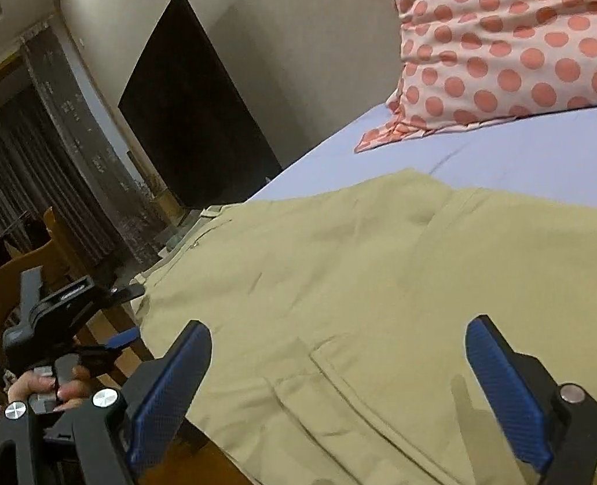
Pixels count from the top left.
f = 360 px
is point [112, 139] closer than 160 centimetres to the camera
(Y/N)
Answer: N.
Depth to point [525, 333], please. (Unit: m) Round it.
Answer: Along the camera's viewing axis, point [525, 333] is 0.15 metres out.
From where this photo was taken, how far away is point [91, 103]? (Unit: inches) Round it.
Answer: The camera sees point [91, 103] at a depth of 100 inches.
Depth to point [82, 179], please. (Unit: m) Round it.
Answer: The camera sees point [82, 179] at a depth of 3.02 metres.
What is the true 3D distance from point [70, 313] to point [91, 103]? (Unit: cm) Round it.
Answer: The segment joining point [70, 313] and point [91, 103] has a length of 301 centimetres.
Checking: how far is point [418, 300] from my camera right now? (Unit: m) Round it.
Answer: Seen from the camera, point [418, 300] lies at a depth of 0.21 metres.
